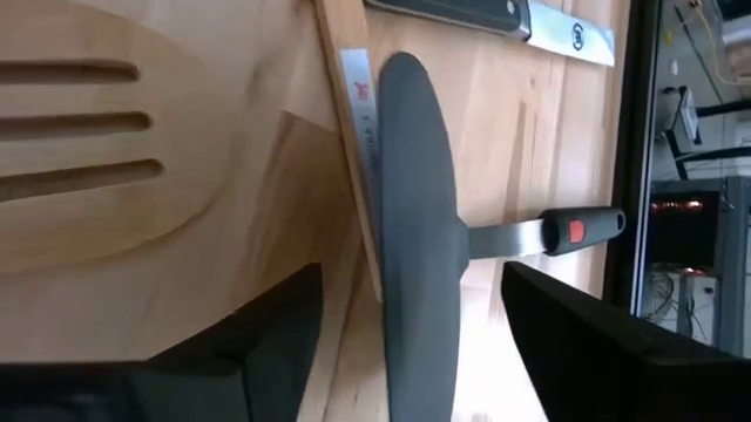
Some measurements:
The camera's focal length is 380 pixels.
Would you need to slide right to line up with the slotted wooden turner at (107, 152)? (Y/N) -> N
